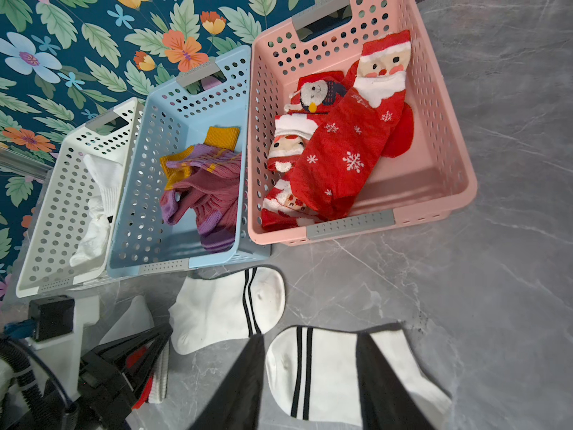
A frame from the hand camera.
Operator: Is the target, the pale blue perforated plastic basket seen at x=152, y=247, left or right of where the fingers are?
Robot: Left
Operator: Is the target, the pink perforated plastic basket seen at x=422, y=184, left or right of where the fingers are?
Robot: Right
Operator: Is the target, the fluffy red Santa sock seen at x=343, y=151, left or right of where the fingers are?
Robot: Right
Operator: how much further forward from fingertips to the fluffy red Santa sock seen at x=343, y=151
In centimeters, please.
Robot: ~21.4 centimeters
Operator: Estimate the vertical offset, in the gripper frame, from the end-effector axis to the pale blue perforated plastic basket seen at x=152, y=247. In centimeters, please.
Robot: 12.7 centimeters down
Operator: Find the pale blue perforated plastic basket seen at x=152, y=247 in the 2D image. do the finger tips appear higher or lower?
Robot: Lower
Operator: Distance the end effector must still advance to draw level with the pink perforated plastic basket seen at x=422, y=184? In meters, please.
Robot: ~0.202 meters
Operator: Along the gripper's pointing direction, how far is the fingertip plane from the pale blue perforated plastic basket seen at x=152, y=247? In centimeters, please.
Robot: ~24.3 centimeters
